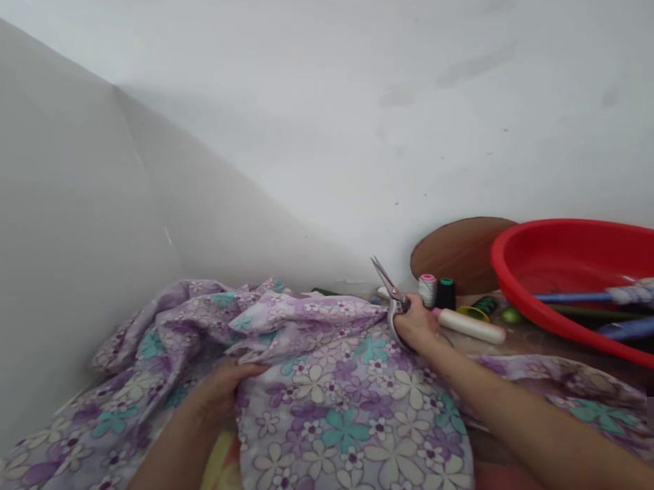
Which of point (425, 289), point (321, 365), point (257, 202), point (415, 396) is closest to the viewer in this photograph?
point (415, 396)

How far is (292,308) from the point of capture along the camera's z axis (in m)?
0.36

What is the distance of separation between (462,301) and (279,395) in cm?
47.9

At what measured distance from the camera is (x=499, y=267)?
1.363ft

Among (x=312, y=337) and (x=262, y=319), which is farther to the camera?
(x=312, y=337)

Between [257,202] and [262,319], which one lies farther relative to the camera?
[257,202]

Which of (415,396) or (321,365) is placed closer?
(415,396)

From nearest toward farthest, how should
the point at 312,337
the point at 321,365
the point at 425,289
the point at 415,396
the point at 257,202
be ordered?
the point at 415,396, the point at 321,365, the point at 312,337, the point at 425,289, the point at 257,202

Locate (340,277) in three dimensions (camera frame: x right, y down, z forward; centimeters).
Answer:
(4.2, 13.5, 68.3)

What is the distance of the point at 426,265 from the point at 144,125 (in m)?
0.87

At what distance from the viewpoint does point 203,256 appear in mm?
721

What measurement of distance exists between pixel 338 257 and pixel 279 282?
0.636 feet

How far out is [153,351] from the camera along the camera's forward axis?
380mm

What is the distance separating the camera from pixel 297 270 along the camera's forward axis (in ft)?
2.30

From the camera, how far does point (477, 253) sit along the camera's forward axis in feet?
1.83

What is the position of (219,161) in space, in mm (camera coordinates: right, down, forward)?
(-292, -302, 588)

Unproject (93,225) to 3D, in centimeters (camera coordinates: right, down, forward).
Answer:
(-97.2, -10.8, 88.0)

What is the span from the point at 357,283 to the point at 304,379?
15.44 inches

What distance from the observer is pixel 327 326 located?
41.7 cm

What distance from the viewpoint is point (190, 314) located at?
42.0 cm

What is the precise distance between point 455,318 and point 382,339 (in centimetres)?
19.1

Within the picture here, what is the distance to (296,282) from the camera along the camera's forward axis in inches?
28.45

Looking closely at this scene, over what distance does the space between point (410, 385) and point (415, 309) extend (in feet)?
0.46
